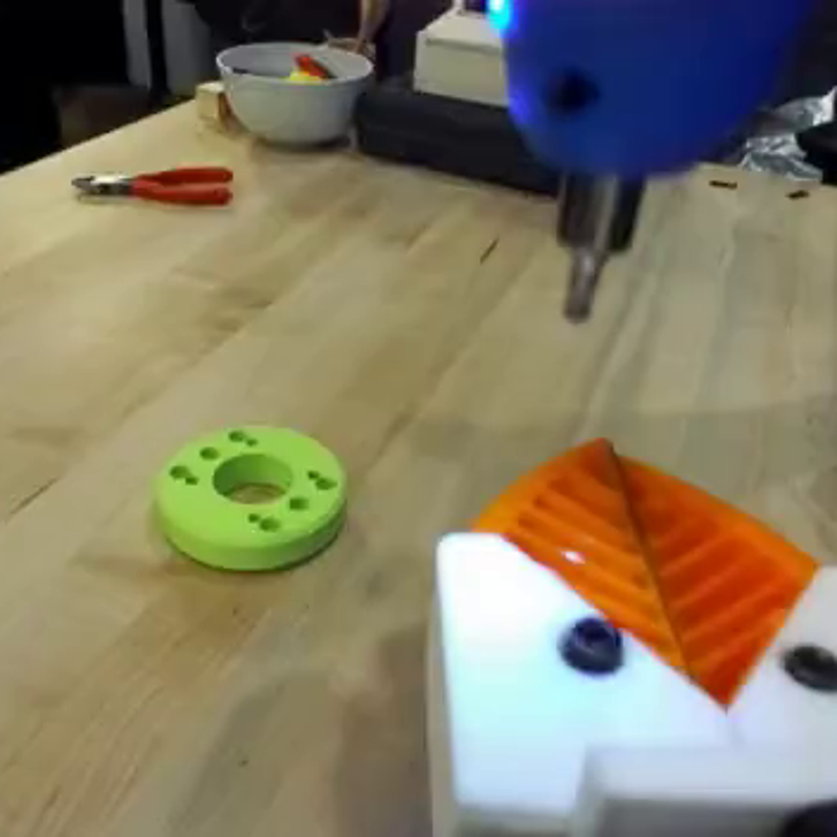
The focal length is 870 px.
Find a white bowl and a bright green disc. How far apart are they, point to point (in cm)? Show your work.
White bowl: pixel (296, 115), depth: about 81.6 cm
Bright green disc: pixel (248, 488), depth: about 42.9 cm
Difference in the image plane: about 32.9 cm
Depth difference = 81.6 - 42.9 = 38.7 cm
Straight-line distance = sqrt(difference in the image plane^2 + depth difference^2) = sqrt(32.9^2 + 38.7^2) = 50.8 cm
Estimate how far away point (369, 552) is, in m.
0.40
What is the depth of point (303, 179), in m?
0.79
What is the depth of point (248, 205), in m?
0.73
